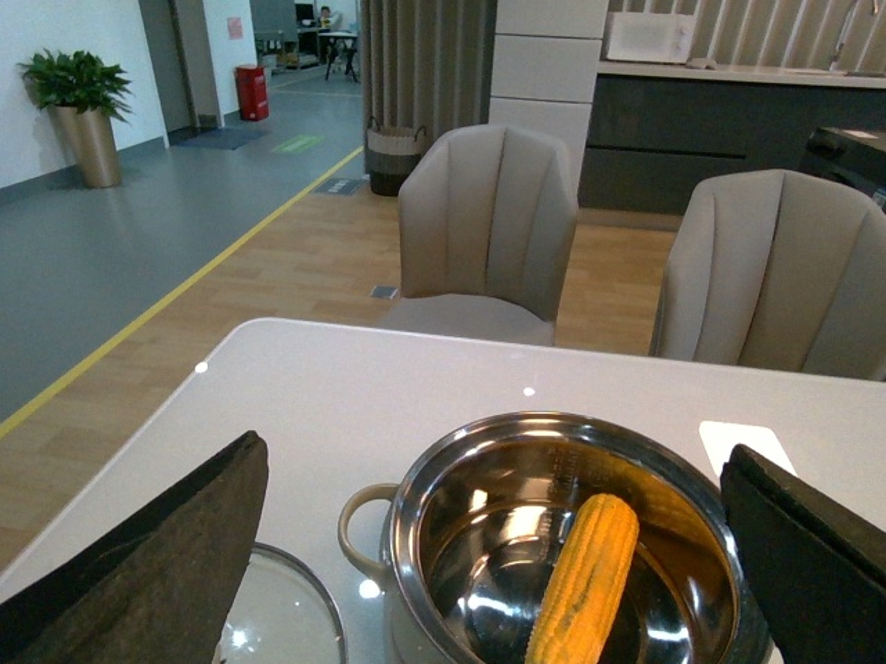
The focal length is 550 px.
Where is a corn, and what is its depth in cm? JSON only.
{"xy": [583, 595], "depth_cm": 32.5}
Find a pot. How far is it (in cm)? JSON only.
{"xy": [485, 508], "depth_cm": 43.9}
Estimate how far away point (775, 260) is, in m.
1.122
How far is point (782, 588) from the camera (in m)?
0.084
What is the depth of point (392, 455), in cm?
61.7
